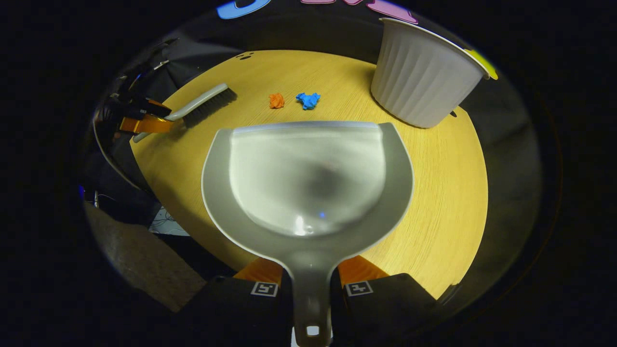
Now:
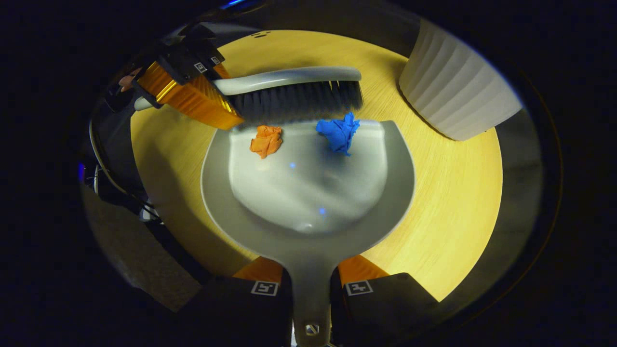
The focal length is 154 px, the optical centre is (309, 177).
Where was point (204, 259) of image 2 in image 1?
[230, 253]
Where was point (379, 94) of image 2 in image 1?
[356, 103]
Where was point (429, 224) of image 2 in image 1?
[418, 193]
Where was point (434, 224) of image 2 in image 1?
[422, 193]
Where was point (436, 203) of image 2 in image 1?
[419, 177]
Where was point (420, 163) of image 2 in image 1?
hidden
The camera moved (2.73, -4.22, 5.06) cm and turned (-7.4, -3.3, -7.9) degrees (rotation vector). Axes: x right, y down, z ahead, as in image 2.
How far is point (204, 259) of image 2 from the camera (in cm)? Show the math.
Match in image 1: (230, 253)
Lens distortion: too large to triangulate
Estimated depth ≈ 14.5 cm
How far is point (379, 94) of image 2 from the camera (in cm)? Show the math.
Match in image 1: (356, 103)
Lens distortion: too large to triangulate
Estimated depth ≈ 20.3 cm
